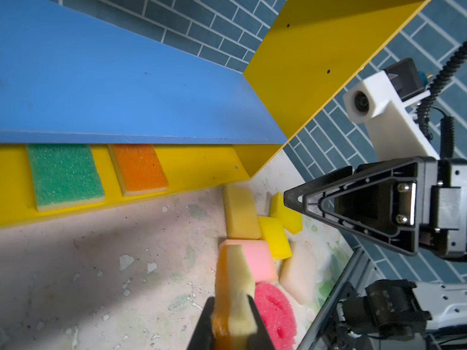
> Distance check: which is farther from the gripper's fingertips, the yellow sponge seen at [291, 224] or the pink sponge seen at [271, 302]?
The yellow sponge.
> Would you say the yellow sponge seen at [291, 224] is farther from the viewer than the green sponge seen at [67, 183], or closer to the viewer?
Farther.
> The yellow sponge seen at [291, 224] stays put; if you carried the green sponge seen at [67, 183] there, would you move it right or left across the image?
Right.
